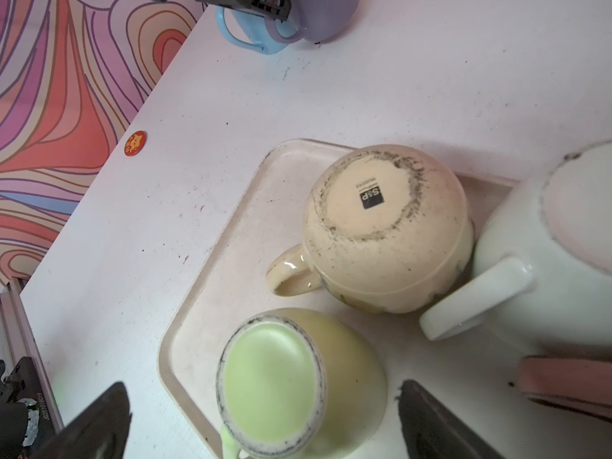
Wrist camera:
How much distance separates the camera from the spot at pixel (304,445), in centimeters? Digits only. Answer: 11.5
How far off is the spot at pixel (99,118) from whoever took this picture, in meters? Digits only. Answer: 0.503
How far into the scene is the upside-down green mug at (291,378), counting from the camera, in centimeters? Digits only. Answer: 12.6
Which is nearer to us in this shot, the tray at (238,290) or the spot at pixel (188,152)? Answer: tray at (238,290)
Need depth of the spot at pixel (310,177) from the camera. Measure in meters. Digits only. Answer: 0.295
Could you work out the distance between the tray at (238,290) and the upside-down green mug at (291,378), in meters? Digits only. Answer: 0.159
